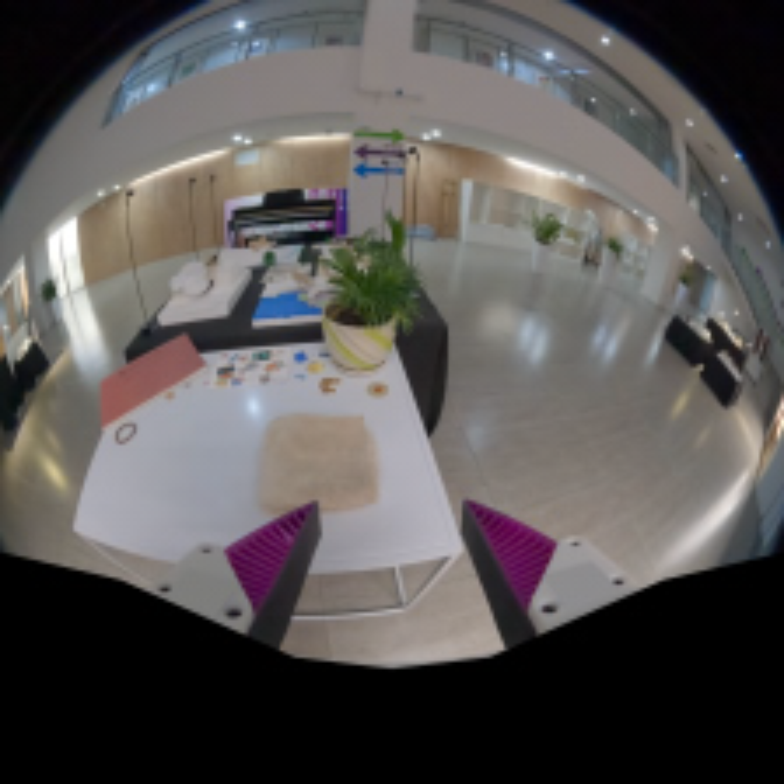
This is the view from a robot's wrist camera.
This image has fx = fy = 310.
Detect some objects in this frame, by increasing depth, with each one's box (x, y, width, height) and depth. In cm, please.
1. beige cloth: [259, 413, 119, 101]; 51.9 cm
2. potted green plant: [322, 214, 102, 160]; 61.8 cm
3. small colorful piece: [368, 382, 20, 17]; 71.4 cm
4. white folded fabric: [168, 262, 42, 36]; 98.5 cm
5. potted green plant: [532, 214, 32, 56]; 414.1 cm

